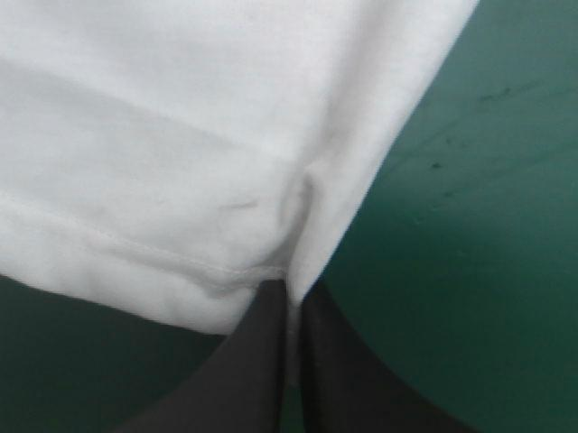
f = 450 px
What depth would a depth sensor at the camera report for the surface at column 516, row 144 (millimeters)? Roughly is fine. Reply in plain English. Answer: From the look of it, the surface at column 516, row 144 is 103mm from the camera.
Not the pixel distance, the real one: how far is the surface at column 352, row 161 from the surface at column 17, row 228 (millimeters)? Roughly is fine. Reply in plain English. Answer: Straight-line distance, the surface at column 352, row 161 to the surface at column 17, row 228: 85mm.
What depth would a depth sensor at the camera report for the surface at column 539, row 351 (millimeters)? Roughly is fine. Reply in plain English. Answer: The depth of the surface at column 539, row 351 is 119mm.
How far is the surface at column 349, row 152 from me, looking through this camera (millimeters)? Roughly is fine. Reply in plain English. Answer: Along the camera's viewing axis, the surface at column 349, row 152 is 102mm out.
